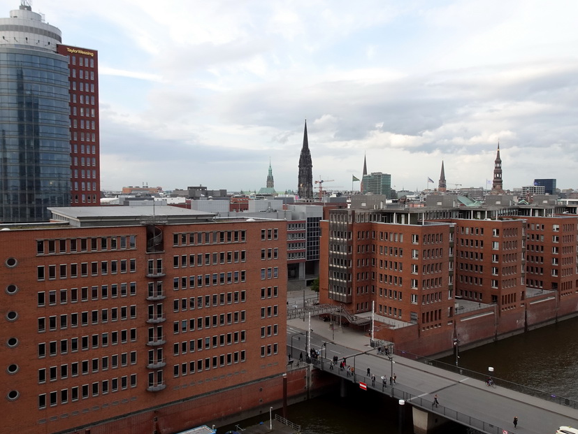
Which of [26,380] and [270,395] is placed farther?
[270,395]

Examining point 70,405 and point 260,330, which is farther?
point 260,330

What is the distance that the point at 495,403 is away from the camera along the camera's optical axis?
57.7m

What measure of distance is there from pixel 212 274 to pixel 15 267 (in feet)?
68.9

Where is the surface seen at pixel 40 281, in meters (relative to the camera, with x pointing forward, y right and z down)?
(48.56, -23.79, 6.25)

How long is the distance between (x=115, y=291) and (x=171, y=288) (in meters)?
6.19

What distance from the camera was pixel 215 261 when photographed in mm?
60366

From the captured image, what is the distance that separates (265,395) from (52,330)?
28161mm

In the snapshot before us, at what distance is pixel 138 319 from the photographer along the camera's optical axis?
54636 mm

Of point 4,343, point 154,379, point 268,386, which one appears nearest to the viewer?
point 4,343

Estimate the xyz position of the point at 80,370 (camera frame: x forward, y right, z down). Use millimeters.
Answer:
(50878, -21008, 15475)

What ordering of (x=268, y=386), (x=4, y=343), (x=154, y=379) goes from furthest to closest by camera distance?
1. (x=268, y=386)
2. (x=154, y=379)
3. (x=4, y=343)

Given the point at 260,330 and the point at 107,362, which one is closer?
the point at 107,362

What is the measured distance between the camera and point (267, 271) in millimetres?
64921

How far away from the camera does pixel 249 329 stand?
208 feet

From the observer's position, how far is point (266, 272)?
64858 mm

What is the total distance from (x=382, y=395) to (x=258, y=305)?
2310 cm

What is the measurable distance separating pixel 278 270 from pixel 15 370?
31.5 m

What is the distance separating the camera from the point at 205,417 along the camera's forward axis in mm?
59570

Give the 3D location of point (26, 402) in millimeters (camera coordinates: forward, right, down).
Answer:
(47593, -24713, 17500)

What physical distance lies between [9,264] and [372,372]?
1799 inches

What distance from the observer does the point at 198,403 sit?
58763 mm

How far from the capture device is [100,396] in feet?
172
